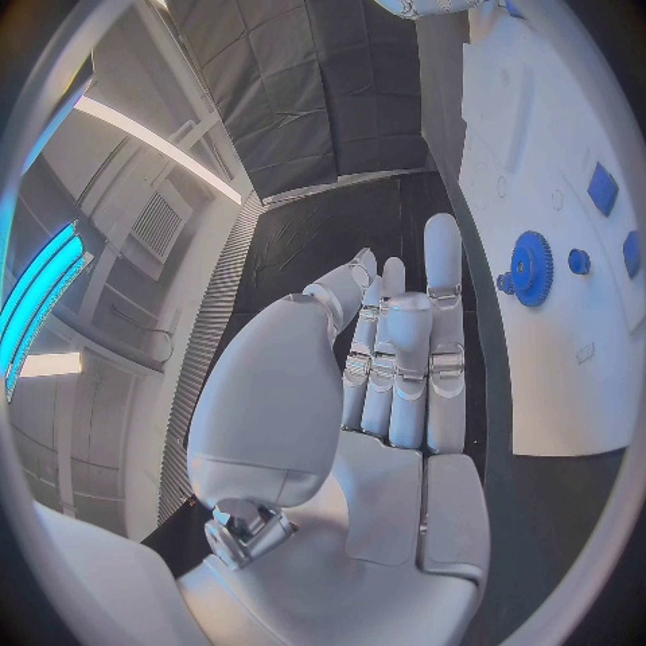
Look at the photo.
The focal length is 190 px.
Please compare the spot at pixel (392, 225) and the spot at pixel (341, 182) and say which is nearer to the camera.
the spot at pixel (392, 225)
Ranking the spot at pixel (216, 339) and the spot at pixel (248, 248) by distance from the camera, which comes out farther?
the spot at pixel (248, 248)
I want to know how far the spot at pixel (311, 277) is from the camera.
95.7 cm
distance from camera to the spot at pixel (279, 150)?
100.4 cm
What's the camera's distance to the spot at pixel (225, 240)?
158.3 cm
